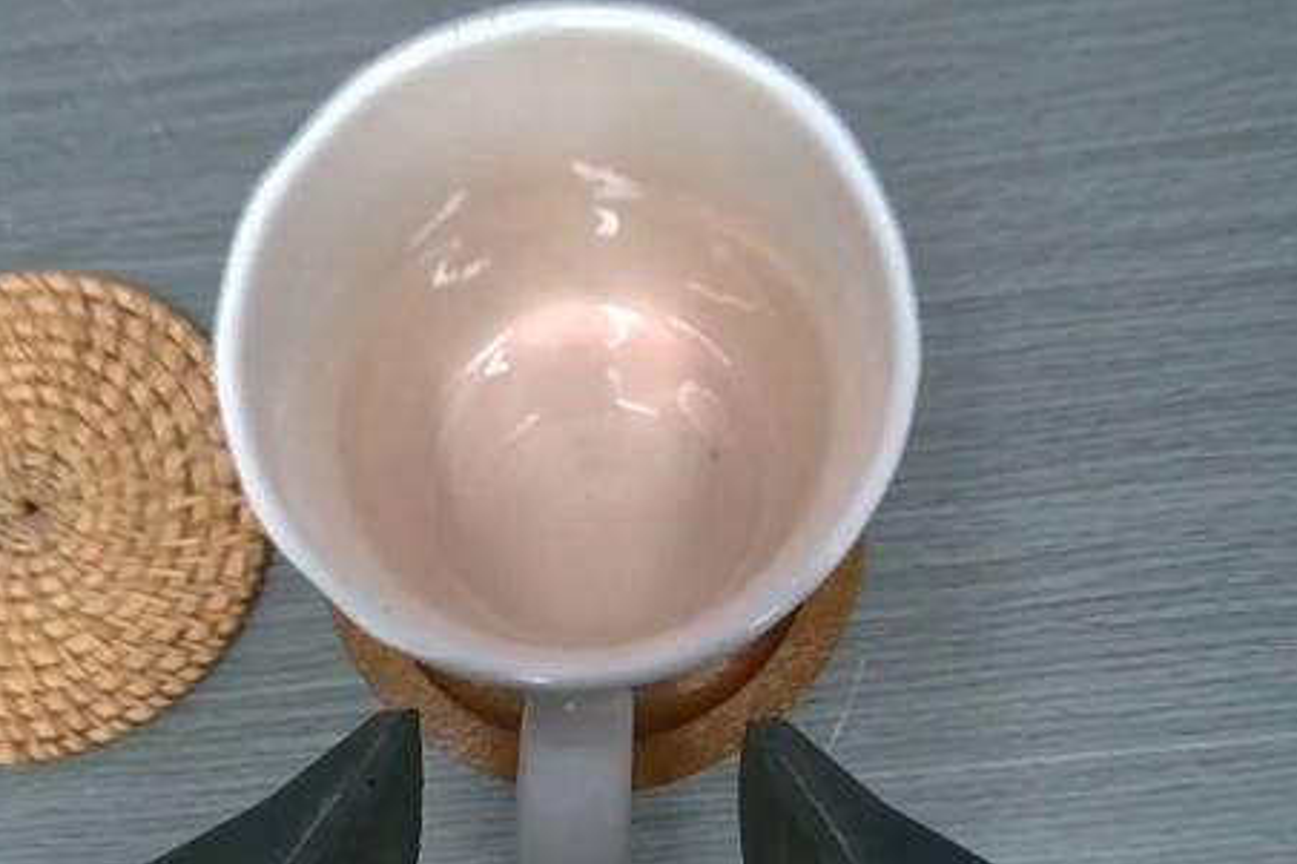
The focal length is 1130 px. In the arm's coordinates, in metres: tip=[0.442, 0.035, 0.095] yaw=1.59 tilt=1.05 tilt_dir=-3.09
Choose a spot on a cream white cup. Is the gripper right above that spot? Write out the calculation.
Cream white cup: pixel (529, 90)
Spot straight below the gripper: (576, 739)
Offset right in the image ≈ -0.005 m
Offset up in the image ≈ 0.085 m
Image right, in the arm's axes = (cos(yaw), sin(yaw)) = (cos(1.59), sin(1.59)) = (-0.019, 1.000)
Image up, in the arm's axes = (-sin(yaw), cos(yaw)) = (-1.000, -0.019)
Move = offset right × image right + offset up × image up = -0.005 × (-0.019, 1.000) + 0.085 × (-1.000, -0.019) = (-0.085, -0.007) m
Goal = tip + move = (0.442, 0.035) + (-0.085, -0.007) = (0.357, 0.028) m
Distance to move = √((-0.085)² + (-0.007)²) = 0.085 m
Lined up (within 0.02 m)? 0.085 ≥ 0.02, so no
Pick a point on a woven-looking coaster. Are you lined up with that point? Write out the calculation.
Woven-looking coaster: pixel (30, 546)
Spot straight below the gripper: (576, 739)
Offset right in the image ≈ -0.121 m
Offset up in the image ≈ 0.045 m
Image right, in the arm's axes = (cos(yaw), sin(yaw)) = (cos(1.59), sin(1.59)) = (-0.019, 1.000)
Image up, in the arm's axes = (-sin(yaw), cos(yaw)) = (-1.000, -0.019)
Move = offset right × image right + offset up × image up = -0.121 × (-0.019, 1.000) + 0.045 × (-1.000, -0.019) = (-0.043, -0.122) m
Goal = tip + move = (0.442, 0.035) + (-0.043, -0.122) = (0.399, -0.087) m
Distance to move = √((-0.043)² + (-0.122)²) = 0.129 m
Lined up (within 0.02 m)? 0.129 ≥ 0.02, so no
